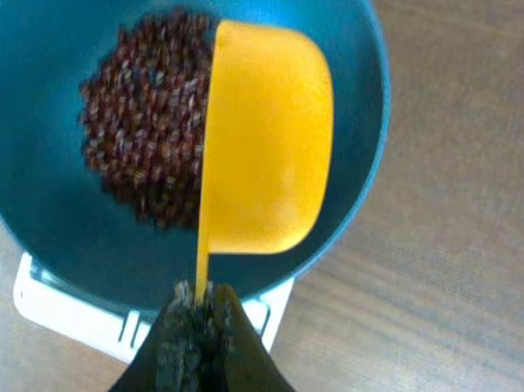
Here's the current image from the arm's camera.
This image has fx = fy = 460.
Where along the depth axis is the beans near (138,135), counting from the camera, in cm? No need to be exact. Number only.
24

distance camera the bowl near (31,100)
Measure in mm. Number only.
219

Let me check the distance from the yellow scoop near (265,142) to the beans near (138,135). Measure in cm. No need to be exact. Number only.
15

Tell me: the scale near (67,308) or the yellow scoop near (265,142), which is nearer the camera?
yellow scoop

